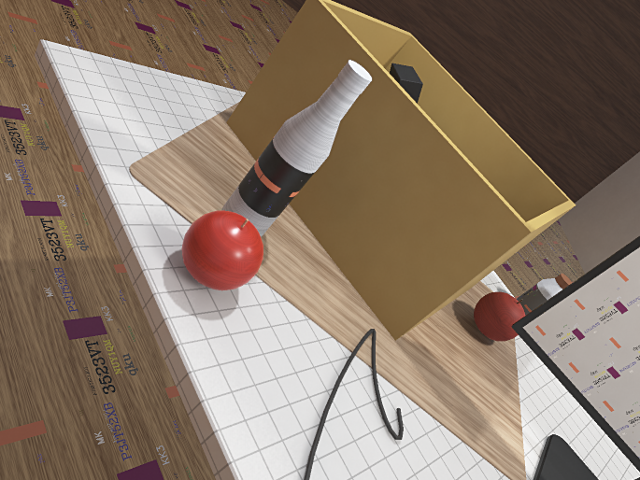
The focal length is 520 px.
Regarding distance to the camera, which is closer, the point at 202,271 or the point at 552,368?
the point at 202,271

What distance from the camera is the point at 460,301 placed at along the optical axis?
2.833 ft

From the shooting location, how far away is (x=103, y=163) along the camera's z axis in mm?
563

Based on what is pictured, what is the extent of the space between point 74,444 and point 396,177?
0.795 m

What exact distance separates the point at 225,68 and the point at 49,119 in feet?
3.616

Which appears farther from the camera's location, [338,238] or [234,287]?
[338,238]

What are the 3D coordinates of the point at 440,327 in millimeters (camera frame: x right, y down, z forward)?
(177, 128, 768)

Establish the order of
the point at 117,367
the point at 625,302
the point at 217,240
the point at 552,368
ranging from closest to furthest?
the point at 217,240, the point at 625,302, the point at 552,368, the point at 117,367

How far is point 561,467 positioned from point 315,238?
0.453 m

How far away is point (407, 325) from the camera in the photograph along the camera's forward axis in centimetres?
66.1

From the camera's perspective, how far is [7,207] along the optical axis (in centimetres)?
122.8

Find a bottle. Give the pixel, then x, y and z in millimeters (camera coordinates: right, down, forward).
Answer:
[296,151], at (-25, -93, 553)

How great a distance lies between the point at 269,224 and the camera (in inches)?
24.65

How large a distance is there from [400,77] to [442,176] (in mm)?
201

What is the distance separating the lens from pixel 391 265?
26.04 inches

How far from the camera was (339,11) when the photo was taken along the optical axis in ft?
2.348

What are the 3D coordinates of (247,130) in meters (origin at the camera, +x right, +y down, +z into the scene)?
(-0.105, -0.159, 0.760)

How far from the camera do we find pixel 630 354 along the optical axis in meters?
0.611
